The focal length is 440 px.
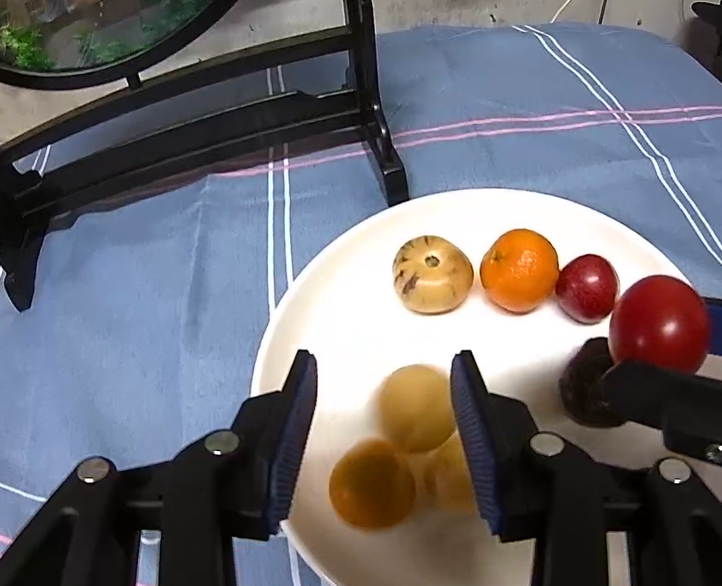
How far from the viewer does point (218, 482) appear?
72 millimetres

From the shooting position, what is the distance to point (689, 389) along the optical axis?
7.8cm

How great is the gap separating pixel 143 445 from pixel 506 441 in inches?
8.69

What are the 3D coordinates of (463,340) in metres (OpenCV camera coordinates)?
(0.057, 0.027, 0.240)

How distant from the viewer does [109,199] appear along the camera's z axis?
35.2cm

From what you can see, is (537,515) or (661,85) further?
(661,85)

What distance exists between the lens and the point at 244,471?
0.08 metres

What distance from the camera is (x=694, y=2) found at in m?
0.74

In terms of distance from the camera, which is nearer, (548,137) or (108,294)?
(108,294)

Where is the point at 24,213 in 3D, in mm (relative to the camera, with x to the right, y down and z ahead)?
(-311, -63, 311)

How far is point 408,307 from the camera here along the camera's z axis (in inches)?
9.69

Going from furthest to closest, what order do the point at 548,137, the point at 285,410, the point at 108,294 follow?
the point at 548,137, the point at 108,294, the point at 285,410

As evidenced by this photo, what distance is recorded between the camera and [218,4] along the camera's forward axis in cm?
23.2

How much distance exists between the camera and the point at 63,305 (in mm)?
291

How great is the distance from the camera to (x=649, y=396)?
8.8 cm

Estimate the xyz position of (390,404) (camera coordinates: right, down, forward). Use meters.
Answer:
(0.014, 0.053, 0.204)

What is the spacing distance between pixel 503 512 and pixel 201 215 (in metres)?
0.31

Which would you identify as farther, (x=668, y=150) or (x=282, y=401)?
(x=668, y=150)

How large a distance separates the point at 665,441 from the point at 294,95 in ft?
1.04

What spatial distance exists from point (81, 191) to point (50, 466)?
23.0cm

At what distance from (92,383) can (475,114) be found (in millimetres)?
365

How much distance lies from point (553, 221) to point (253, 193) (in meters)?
0.23

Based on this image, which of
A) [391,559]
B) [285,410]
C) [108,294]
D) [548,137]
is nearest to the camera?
[285,410]
